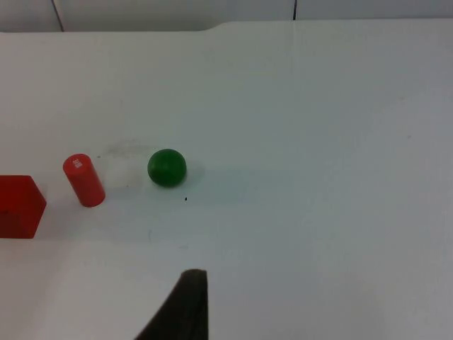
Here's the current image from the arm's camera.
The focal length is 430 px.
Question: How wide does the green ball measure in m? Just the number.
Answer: 0.043

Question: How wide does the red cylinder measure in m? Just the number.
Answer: 0.028

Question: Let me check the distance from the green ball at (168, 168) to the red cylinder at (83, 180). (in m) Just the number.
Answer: 0.088

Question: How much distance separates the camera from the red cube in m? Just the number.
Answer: 0.428

